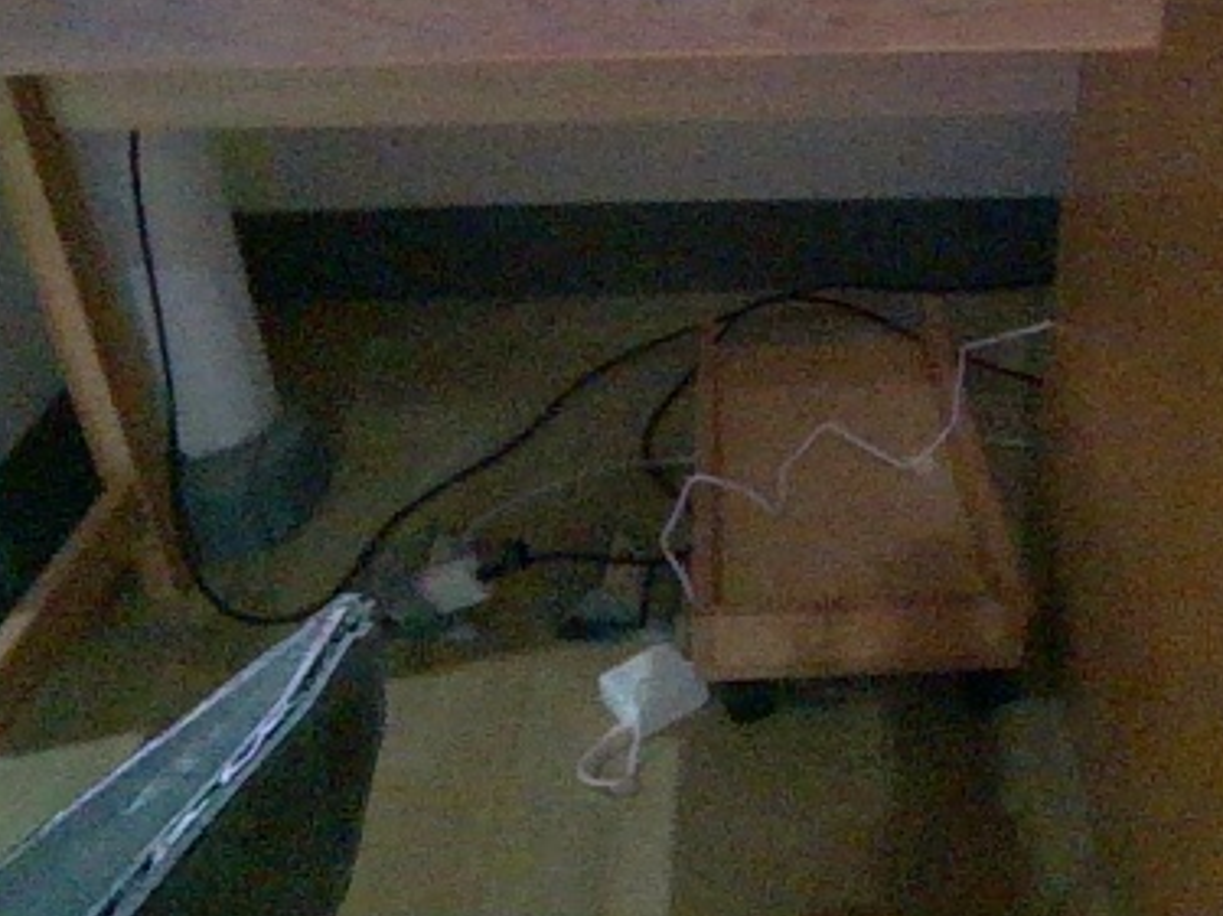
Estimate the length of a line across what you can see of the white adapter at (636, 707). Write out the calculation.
Actual size ≈ 11.5 cm
Edge pixels: (578, 774), (682, 656)
Apparent size = √((682 - 578)² + (774 - 656)²) = 157 px
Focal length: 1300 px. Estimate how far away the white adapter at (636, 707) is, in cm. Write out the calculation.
Distance = focal length · actual size / apparent size = 1300 · 11.5 / 157 = 95.2 cm
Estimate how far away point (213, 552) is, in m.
1.111
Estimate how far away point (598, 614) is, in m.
1.038
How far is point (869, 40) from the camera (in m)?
0.374
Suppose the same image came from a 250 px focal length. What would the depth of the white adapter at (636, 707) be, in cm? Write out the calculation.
Distance = focal length · actual size / apparent size = 250 · 11.5 / 157 = 18.3 cm
